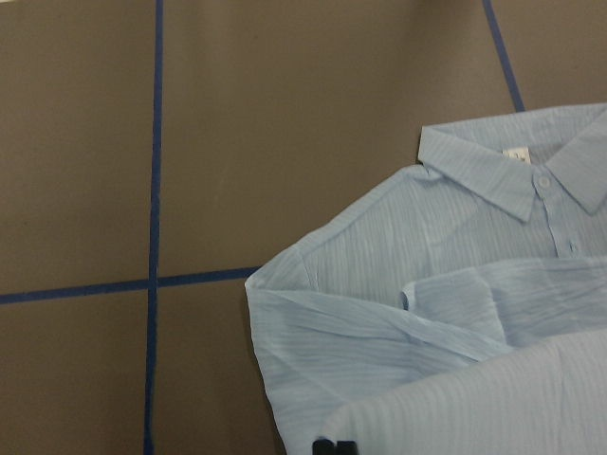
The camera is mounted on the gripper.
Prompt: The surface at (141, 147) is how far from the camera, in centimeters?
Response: Depth: 49.0 cm.

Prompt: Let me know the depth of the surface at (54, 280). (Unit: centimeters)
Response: Close to 44.7 cm.

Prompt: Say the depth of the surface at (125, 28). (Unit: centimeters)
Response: The surface at (125, 28) sits about 54.5 cm away.

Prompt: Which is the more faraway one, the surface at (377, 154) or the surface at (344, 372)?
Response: Farther: the surface at (377, 154)

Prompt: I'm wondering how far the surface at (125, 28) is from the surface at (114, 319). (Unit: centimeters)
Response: My estimate is 35.8 cm.

